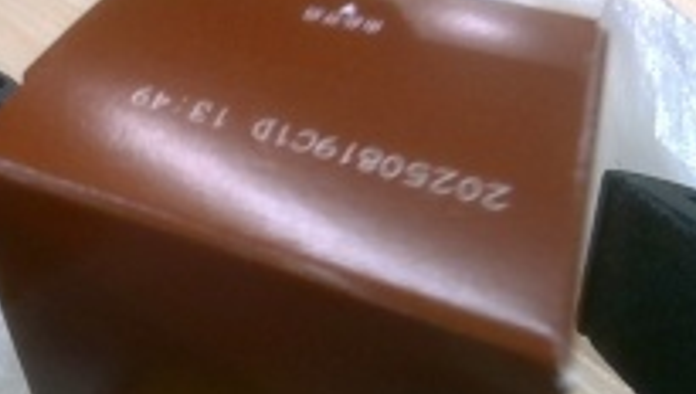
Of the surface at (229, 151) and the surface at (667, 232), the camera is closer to the surface at (229, 151).
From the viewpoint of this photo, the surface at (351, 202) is 0.062 m away.
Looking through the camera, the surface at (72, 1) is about 0.422 m away.
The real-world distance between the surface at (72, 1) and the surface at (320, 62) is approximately 0.398 m.
